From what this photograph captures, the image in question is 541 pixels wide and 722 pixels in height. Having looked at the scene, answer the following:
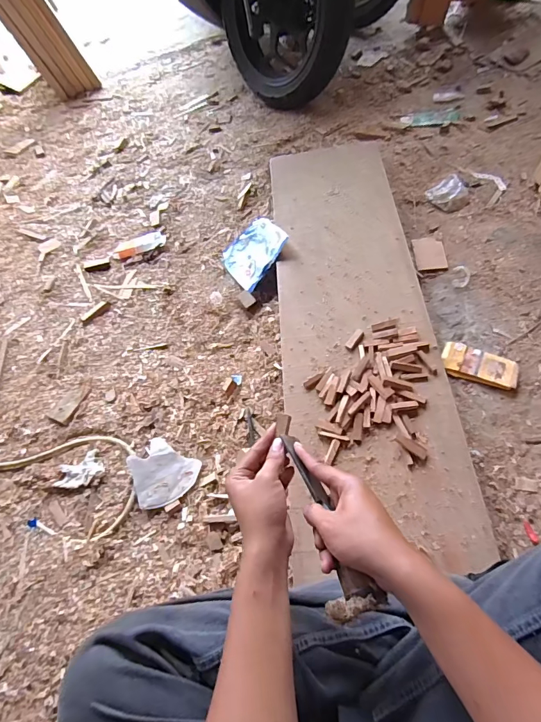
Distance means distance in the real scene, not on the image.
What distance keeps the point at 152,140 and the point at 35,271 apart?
0.626 meters

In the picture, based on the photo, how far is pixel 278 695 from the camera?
0.354m

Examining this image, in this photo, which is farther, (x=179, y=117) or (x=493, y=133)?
(x=179, y=117)

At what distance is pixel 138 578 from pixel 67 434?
327mm

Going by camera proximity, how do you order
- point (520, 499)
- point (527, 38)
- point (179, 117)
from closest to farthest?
point (520, 499) < point (527, 38) < point (179, 117)

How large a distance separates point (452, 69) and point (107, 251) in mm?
1169

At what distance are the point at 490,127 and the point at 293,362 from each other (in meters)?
0.846

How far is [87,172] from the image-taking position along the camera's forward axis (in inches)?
53.17

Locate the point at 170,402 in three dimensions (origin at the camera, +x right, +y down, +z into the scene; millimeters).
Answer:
(-200, 84, 818)

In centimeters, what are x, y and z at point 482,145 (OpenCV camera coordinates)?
(53.2, -54.0, 102.7)

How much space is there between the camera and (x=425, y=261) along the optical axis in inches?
34.71

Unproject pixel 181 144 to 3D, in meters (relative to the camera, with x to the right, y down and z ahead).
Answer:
(-0.288, -0.701, 1.330)

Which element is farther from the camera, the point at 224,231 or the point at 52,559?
the point at 224,231

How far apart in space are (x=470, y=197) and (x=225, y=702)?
1.021 m

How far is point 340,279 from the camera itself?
2.739ft

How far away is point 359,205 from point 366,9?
1.016 metres

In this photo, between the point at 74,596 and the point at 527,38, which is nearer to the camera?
the point at 74,596

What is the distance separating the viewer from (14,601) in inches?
26.47

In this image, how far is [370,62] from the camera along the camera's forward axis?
4.525 feet

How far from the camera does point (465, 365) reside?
71.5 cm

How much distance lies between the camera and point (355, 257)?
2.814 feet

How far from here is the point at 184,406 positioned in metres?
0.811

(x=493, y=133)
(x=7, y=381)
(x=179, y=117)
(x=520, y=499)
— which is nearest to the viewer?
(x=520, y=499)
